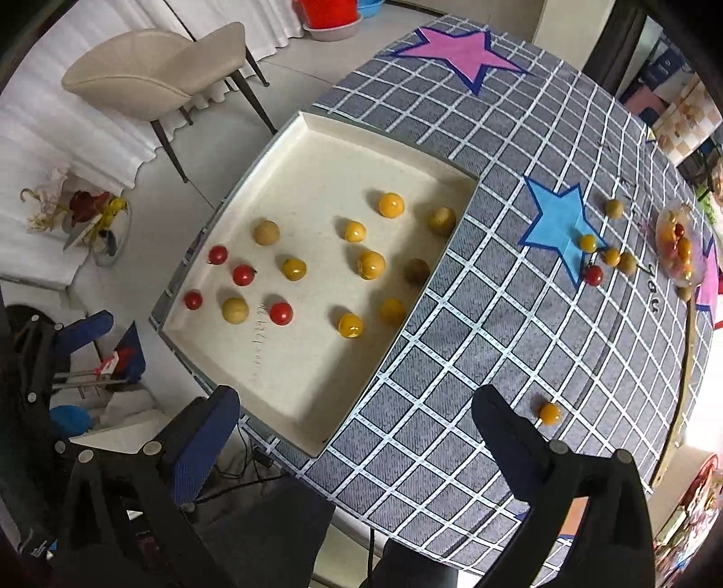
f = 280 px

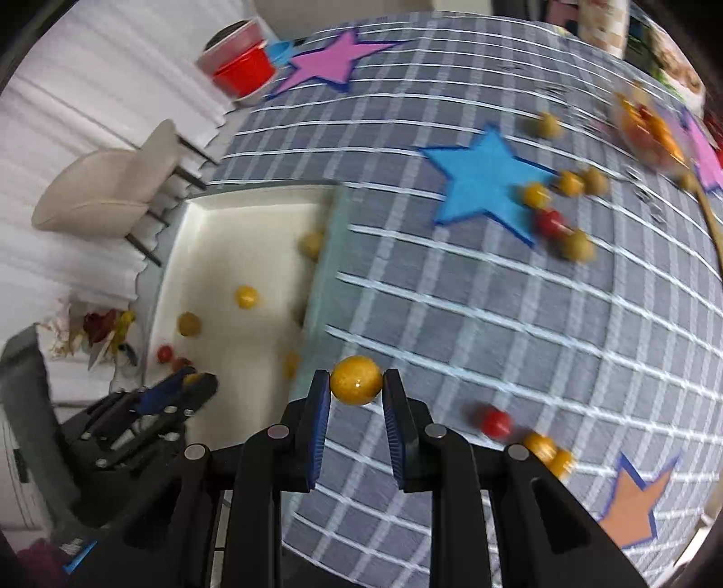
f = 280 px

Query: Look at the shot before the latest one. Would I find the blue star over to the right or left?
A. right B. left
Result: A. right
